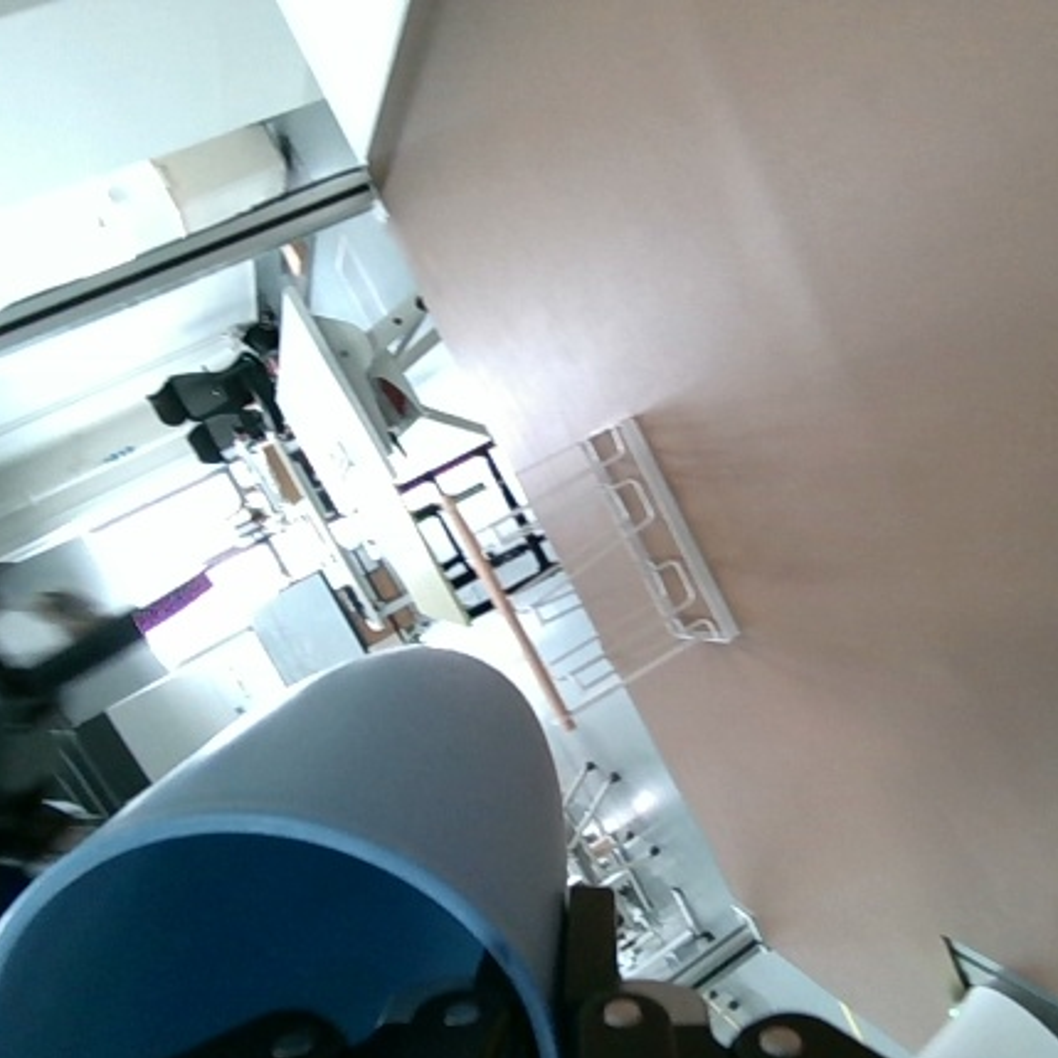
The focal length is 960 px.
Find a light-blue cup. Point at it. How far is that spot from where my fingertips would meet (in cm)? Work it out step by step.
Where the fingertips would meet: at (567, 943), depth ≈ 16.4 cm
Light-blue cup: at (422, 869), depth ≈ 11.7 cm
Ahead = object depth - fingertip depth = 11.7 - 16.4 = -4.7 cm
Right of the fingertips ≈ -1.5 cm
Down from the fingertips ≈ -2.6 cm
Distance = √(ahead² + right² + down²) = √((-4.7)² + (-1.5)² + (-2.6)²) = 5.6 cm
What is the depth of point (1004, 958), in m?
0.788
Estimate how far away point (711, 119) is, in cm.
56.4
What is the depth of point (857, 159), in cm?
48.0
